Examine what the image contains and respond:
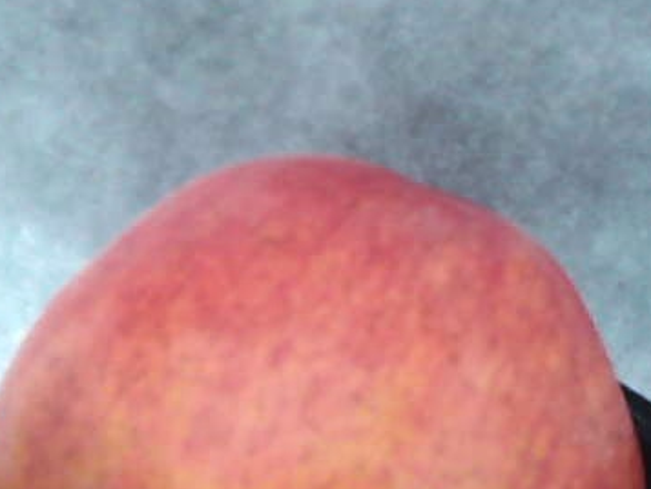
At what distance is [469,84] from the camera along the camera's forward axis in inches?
4.94

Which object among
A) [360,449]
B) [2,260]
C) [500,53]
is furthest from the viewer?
[2,260]

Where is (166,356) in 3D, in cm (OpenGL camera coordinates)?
(-1.3, -0.9, -6.9)

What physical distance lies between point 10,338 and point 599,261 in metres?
0.108

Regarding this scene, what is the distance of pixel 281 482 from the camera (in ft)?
0.208

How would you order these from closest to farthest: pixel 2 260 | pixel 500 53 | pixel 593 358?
1. pixel 593 358
2. pixel 500 53
3. pixel 2 260

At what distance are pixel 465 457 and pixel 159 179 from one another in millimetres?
88

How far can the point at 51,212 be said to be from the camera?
146 millimetres

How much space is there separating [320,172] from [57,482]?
0.040 meters

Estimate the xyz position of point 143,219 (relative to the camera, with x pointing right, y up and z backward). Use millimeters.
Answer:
(-20, 3, -90)

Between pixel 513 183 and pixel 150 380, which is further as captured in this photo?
pixel 513 183

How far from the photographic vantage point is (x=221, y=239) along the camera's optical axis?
0.078 meters

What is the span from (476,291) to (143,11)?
80mm

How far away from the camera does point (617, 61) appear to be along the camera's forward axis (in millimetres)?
121

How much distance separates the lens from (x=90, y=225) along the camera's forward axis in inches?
5.75

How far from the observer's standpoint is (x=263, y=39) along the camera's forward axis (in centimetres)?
12.8

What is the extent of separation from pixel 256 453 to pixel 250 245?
20mm

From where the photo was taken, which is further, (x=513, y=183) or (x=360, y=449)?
(x=513, y=183)

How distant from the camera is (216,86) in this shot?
0.132 meters

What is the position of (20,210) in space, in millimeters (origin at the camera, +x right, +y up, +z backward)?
(-55, 6, -147)

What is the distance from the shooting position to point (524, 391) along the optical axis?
0.238 feet

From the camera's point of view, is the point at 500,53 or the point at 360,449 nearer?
the point at 360,449
